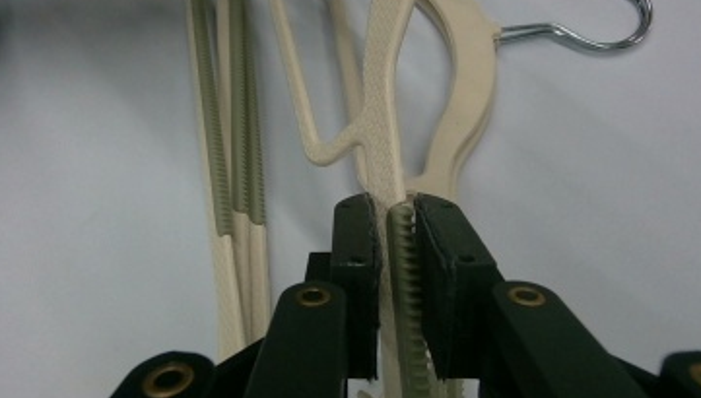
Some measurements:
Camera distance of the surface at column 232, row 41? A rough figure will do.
0.21 meters
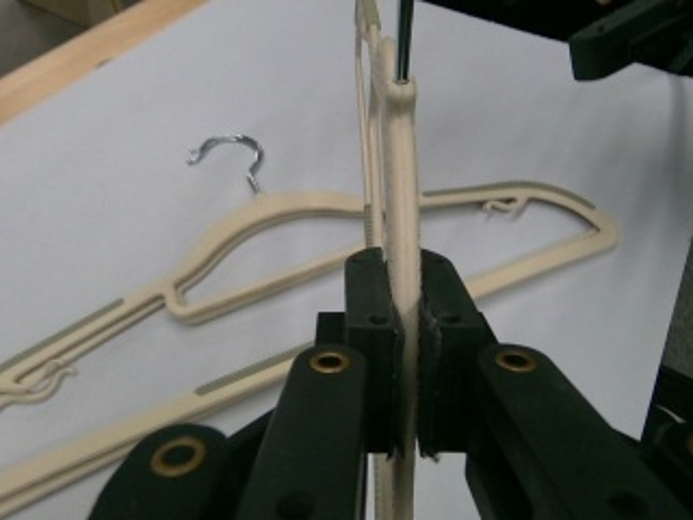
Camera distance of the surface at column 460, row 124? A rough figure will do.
0.38 meters
